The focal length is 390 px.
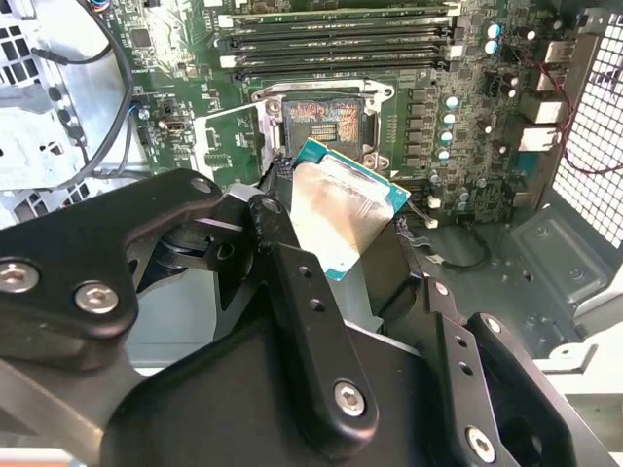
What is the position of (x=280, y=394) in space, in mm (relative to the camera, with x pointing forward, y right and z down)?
(65, -5, 27)

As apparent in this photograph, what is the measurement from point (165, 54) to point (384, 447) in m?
0.28

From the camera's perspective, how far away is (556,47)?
24.4 cm

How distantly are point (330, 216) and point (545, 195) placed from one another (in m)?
0.22

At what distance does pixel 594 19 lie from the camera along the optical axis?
0.733 ft

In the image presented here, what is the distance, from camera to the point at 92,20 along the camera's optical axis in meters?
0.27

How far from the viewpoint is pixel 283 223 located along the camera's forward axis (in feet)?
0.35

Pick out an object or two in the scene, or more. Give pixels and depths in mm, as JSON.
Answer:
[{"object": "cpu cover", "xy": [226, 145], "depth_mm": 302}]

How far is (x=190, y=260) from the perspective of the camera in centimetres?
10.1

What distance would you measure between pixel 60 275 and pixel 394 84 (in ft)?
0.85

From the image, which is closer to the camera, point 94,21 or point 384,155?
point 94,21

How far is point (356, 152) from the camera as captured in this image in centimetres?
30.0

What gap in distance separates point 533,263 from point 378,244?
6.62 inches

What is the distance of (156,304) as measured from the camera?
282 mm

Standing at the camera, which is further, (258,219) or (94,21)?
(94,21)

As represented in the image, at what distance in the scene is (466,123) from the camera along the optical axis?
288 millimetres

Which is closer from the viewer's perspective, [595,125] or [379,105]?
[595,125]

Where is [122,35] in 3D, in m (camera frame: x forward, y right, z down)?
(0.258, -0.127, -0.133)
